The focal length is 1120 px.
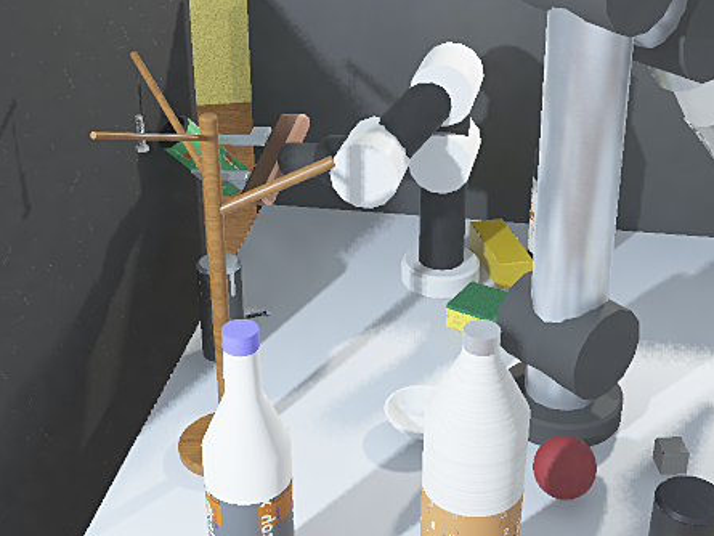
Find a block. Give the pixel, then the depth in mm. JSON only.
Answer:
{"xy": [671, 454], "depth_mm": 1202}

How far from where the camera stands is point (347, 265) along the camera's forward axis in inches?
63.79

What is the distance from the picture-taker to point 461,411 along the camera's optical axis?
90.1 cm

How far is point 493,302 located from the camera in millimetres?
1463

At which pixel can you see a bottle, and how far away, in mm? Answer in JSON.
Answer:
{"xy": [472, 480], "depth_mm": 917}

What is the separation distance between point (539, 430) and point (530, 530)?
5.39 inches

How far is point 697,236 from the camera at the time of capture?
5.568ft

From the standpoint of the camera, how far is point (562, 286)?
3.879 ft

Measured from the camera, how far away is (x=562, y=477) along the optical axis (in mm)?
1145

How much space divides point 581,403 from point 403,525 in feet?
0.842

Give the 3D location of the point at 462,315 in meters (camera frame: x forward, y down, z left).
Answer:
(1.451, 0.061, -0.137)

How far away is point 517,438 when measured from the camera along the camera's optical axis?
910 millimetres

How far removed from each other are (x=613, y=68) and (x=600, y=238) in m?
0.187

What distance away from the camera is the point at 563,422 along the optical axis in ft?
4.069

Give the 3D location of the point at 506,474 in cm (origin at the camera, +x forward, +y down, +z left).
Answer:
(92.1, 16.9, -12.2)

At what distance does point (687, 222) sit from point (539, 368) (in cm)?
57.2
